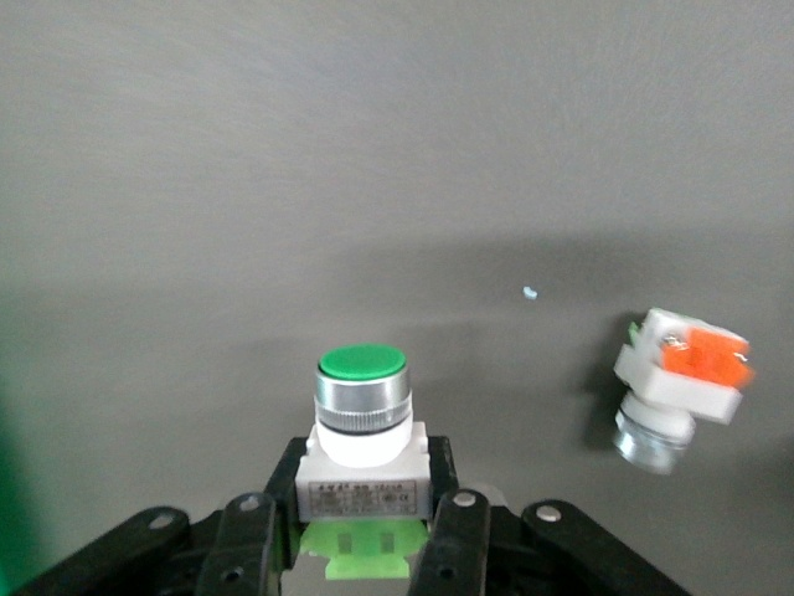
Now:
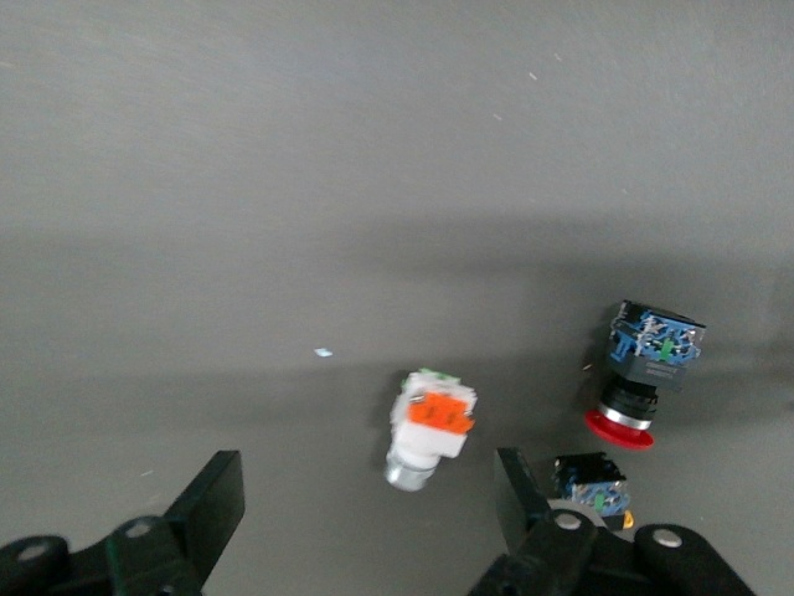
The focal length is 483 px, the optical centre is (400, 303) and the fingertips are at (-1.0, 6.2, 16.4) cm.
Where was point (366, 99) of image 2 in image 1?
out of view
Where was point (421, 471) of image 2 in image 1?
[671, 441]
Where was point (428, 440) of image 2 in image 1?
[686, 396]
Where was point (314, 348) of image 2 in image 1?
[521, 286]
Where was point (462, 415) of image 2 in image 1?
[732, 359]
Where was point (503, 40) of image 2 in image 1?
out of view
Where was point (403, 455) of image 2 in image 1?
[646, 420]
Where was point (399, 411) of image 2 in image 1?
[640, 361]
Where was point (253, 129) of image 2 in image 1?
out of view
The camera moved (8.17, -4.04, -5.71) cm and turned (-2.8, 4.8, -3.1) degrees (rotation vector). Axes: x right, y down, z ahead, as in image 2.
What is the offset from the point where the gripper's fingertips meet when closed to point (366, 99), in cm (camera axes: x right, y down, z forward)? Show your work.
Same point in image 1: out of view, so can't triangulate
Estimated depth ≈ 23.1 cm
Right of the camera = (x - centre x) × depth / focal length = (366 - 400) × 23.1 / 483 = -1.6 cm
Down from the camera = (y - centre y) × depth / focal length = (99 - 303) × 23.1 / 483 = -9.8 cm
From the fingertips = (right, down, depth) - fingertips = (-1.6, -9.8, 23.1) - (-1.0, 6.2, 16.4) = (-0.6, -16.0, 6.7) cm
Between the fingers? no
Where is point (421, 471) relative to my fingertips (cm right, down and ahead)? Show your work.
Same point in image 1: (671, 441)
Lens distortion: small
Without the rotation = (671, 441) rotated by (2.8, -4.8, 3.1) degrees = (610, 423)
Parallax in x = 610 - 421 = 189 px
Pixels from centre = 610 - 400 = 210 px
Depth = (focal length × move right - pixels from centre × move ahead) / parallax = (483 × 8.17 - 210 × (-5.71)) / 189 = (3946.11 - (-1199.1)) / 189 = 5145.21 / 189 = 27.2 cm
Right of the camera = (x - centre x) × depth / focal length = (421 - 400) × 27.2 / 483 = 1.2 cm
Down from the camera = (y - centre y) × depth / focal length = (471 - 303) × 27.2 / 483 = 9.5 cm
From the fingertips = (right, down, depth) - fingertips = (1.2, 9.5, 27.2) - (-1.0, 6.2, 16.4) = (2.2, 3.3, 10.8) cm
Between the fingers? no
